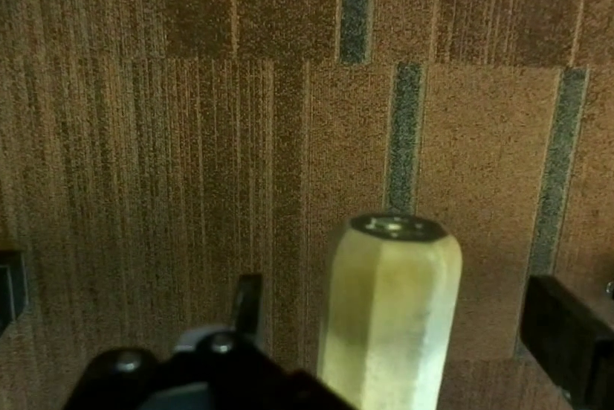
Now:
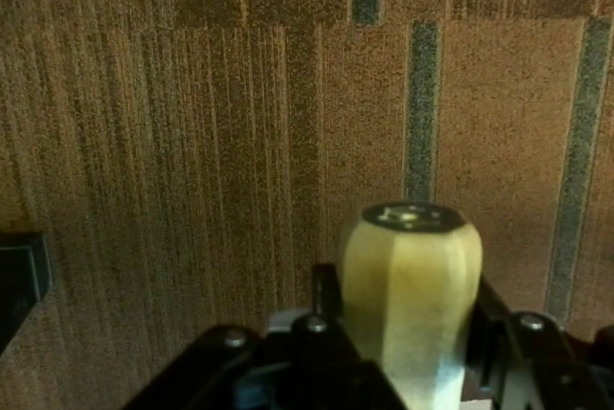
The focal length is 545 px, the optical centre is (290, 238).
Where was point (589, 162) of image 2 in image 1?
[561, 205]
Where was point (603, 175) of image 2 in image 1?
[574, 218]
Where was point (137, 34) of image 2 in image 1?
[128, 61]
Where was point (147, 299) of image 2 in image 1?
[124, 321]
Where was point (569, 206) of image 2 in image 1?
[541, 246]
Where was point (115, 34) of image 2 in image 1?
[106, 60]
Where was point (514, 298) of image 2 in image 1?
[486, 334]
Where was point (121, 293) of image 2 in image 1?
[98, 314]
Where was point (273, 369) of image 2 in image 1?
on the gripper
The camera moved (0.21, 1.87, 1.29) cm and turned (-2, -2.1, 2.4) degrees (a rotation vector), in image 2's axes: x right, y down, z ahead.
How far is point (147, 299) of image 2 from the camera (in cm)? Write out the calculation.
Match in image 1: (124, 321)
Lens distortion: small
With the camera's turn undone = (124, 321) rotated by (2, 2.1, -2.4) degrees = (149, 307)
Parallax in y = 307 - 299 = 8 px, too small to triangulate
Estimated depth: about 104.7 cm
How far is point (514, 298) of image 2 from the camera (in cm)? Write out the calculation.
Match in image 1: (486, 334)
Lens distortion: small
With the camera's turn undone = (486, 334) rotated by (2, 2.1, -2.4) degrees = (511, 307)
Parallax in y = 307 - 298 = 9 px, too small to triangulate
Estimated depth: about 114.7 cm
